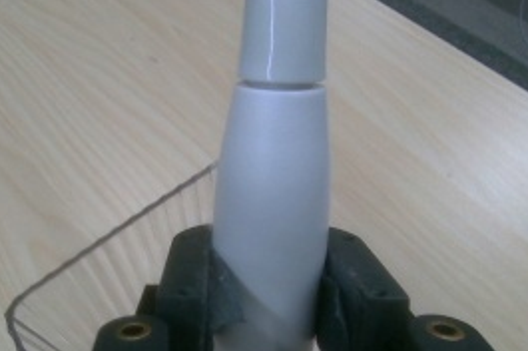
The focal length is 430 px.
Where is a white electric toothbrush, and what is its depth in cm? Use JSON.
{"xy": [271, 196], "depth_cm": 8.3}
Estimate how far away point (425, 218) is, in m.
0.268
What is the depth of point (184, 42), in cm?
35.3
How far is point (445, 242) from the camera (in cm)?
25.9
